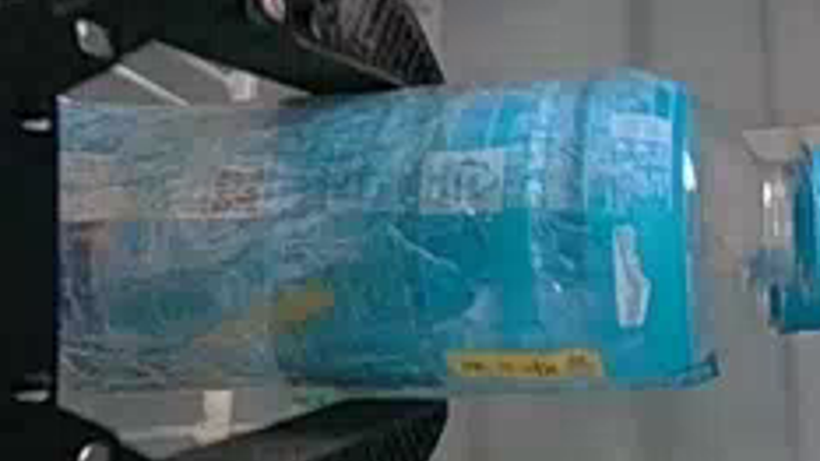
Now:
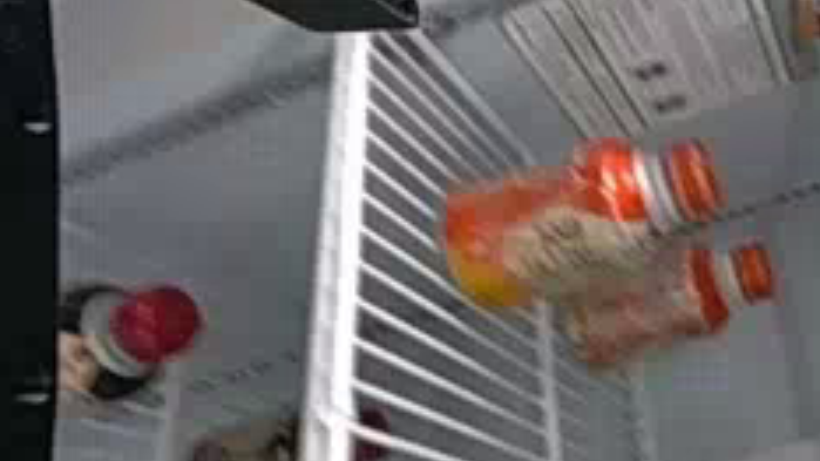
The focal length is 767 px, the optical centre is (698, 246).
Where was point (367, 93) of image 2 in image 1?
out of view
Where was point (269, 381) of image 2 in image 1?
out of view
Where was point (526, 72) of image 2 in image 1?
out of view
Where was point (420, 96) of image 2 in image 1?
out of view
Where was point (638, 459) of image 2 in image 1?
hidden
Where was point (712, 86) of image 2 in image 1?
out of view
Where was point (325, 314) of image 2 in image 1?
out of view
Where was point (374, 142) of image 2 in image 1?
out of view
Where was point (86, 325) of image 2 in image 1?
out of view
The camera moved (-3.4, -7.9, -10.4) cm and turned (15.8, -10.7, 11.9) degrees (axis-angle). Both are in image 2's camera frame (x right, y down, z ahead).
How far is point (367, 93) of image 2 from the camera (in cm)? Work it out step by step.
Same point in image 1: out of view, so can't triangulate
Depth by eye ≈ 34.0 cm
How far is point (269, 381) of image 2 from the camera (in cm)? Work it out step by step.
Same point in image 1: out of view, so can't triangulate
Depth by eye ≈ 67.8 cm
